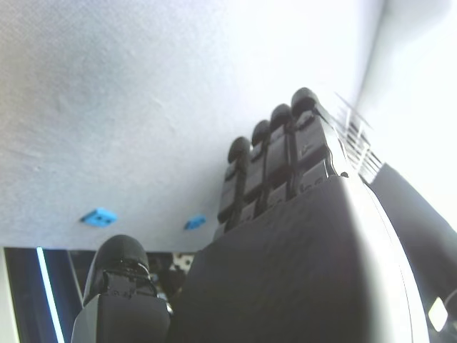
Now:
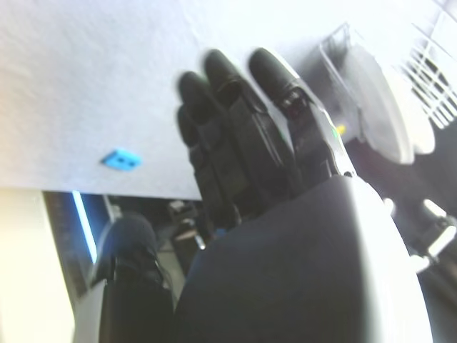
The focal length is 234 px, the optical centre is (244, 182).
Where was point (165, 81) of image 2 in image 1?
[146, 155]
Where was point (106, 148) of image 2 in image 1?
[87, 208]
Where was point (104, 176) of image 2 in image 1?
[80, 232]
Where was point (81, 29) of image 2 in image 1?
[87, 125]
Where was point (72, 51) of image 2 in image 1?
[77, 138]
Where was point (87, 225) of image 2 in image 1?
[48, 283]
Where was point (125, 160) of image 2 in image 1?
[102, 218]
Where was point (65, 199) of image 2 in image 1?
[27, 256]
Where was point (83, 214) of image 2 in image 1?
[45, 271]
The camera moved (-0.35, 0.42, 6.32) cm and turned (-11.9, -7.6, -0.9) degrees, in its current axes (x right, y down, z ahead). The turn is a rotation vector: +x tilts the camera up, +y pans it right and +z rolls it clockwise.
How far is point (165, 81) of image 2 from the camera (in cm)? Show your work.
In image 1: (146, 155)
Lens distortion: small
Without the rotation = (146, 155) rotated by (11.9, 7.6, 0.9) degrees = (178, 105)
Parallax in y = 105 − 81 = 24 px
Pixels from centre = 105 − 182 = -77 px
Depth = (focal length × move down − pixels from centre × move ahead) ÷ parallax = (234 × 0.42 − (-77) × 6.32) ÷ 24 = (98.28 − (-486.64)) ÷ 24 = 584.92 ÷ 24 = 24.4 cm
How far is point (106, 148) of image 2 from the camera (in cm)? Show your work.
In image 1: (87, 208)
Lens distortion: small
Without the rotation = (87, 208) rotated by (11.9, 7.6, 0.9) degrees = (129, 157)
Parallax in x = 129 − 106 = 23 px
Pixels from centre = 129 − 244 = -115 px
Depth = (focal length × move right − pixels from centre × move ahead) ÷ parallax = (234 × (-0.35) − (-115) × 6.32) ÷ 23 = (-81.9 − (-726.8)) ÷ 23 = 644.9 ÷ 23 = 28.0 cm
